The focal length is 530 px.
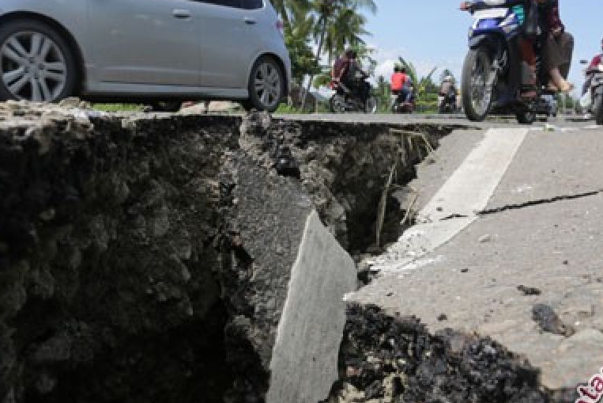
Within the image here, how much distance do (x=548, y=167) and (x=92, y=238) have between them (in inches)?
109

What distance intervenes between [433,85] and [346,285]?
3311 centimetres

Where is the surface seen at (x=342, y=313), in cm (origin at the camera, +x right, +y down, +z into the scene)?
(16, 44, 207)

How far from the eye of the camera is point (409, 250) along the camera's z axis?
2.58m

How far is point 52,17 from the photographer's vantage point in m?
3.14

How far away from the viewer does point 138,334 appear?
2008 millimetres

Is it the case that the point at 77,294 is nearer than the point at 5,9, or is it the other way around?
the point at 77,294

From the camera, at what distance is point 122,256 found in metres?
1.91

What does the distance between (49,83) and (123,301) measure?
1.91 metres

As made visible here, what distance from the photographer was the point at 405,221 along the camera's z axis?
3080 millimetres

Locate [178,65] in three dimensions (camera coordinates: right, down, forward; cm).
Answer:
(-94, -103, 397)

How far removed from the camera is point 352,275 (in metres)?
2.34

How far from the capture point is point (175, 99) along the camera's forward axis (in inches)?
170

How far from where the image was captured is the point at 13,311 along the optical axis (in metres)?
1.27

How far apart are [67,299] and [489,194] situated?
2302 millimetres

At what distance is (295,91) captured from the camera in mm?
32746

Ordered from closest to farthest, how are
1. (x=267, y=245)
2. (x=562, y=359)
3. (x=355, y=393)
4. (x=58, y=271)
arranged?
(x=562, y=359) → (x=58, y=271) → (x=355, y=393) → (x=267, y=245)

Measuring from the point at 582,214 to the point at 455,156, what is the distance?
1399 mm

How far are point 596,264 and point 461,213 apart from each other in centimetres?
109

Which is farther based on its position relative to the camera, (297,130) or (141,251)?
(297,130)

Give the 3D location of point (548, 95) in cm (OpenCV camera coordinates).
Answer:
(294, -126, 646)

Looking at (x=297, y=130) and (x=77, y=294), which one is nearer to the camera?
(x=77, y=294)

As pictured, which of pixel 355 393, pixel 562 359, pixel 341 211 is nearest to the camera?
pixel 562 359
